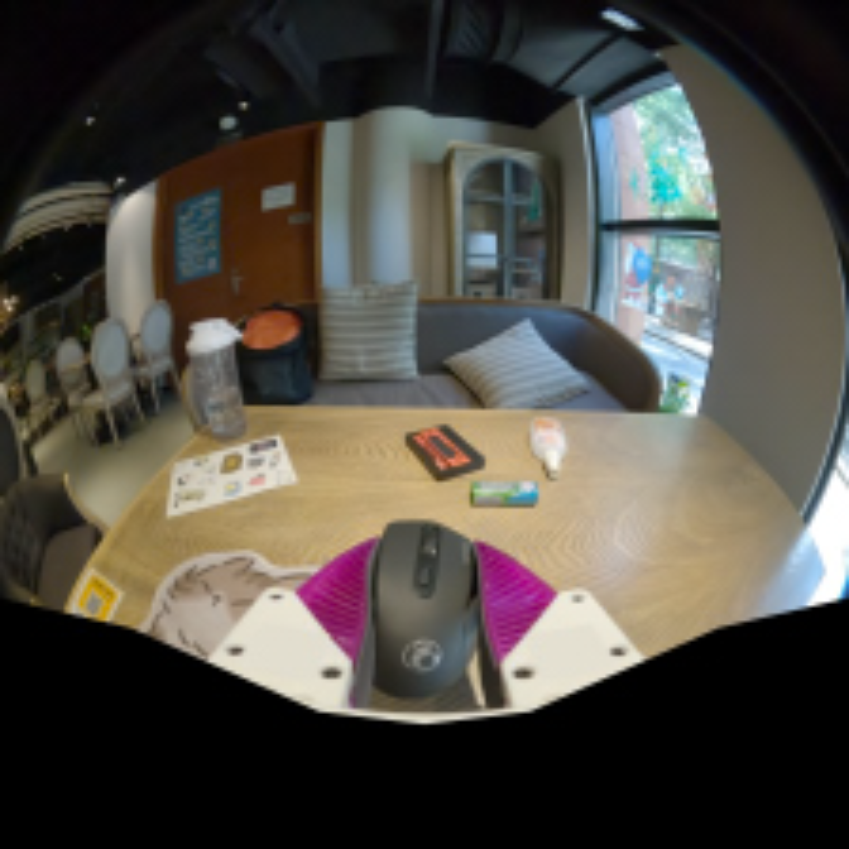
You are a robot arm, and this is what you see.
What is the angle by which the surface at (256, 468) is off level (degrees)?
1 degree
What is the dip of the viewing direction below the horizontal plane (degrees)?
28 degrees
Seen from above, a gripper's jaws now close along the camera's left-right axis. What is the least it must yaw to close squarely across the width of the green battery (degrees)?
84 degrees
